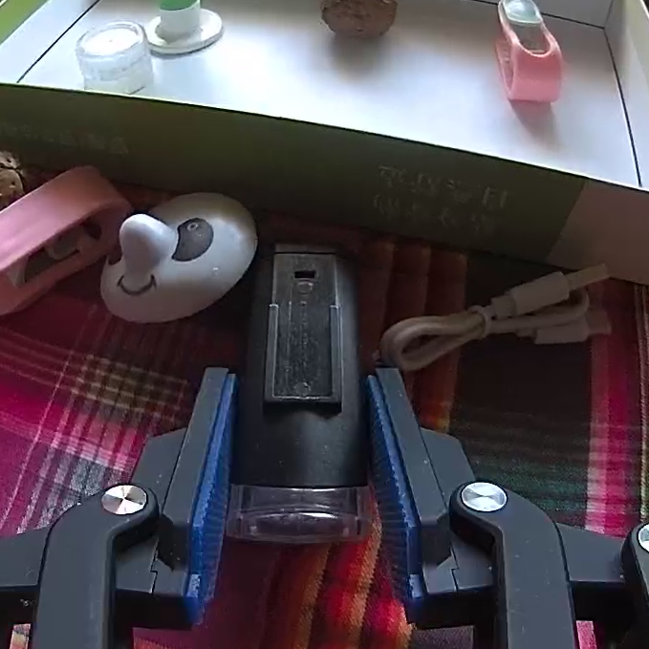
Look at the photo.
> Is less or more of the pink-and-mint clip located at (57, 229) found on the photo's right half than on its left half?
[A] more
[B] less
[B] less
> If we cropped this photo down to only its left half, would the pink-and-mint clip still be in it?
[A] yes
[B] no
[A] yes
